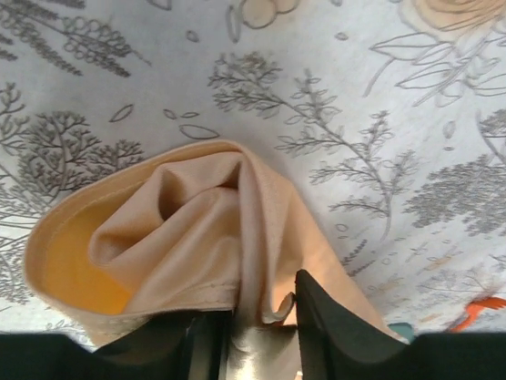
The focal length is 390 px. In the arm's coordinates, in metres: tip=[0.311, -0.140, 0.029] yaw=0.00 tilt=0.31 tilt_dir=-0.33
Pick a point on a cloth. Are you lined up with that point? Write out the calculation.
Cloth: pixel (445, 116)
Going straight down, the gripper lands at: (260, 272)
Gap right in the picture ~ 0.069 m
Gap up in the picture ~ 0.047 m
Picture right, in the arm's axes = (cos(yaw), sin(yaw)) = (cos(0.00), sin(0.00)) = (1.000, 0.000)
Picture up, in the arm's axes = (-sin(yaw), cos(yaw)) = (0.000, 1.000)
Move = gap right * picture right + gap up * picture up = 0.069 * (1.000, 0.000) + 0.047 * (0.000, 1.000) = (0.069, 0.047) m
Target = tip + move = (0.311, -0.140) + (0.069, 0.047) = (0.380, -0.093) m
Length of the move = sqrt(0.069**2 + 0.047**2) = 0.083 m
Lined up (within 0.02 m)? 0.083 >= 0.02, so no
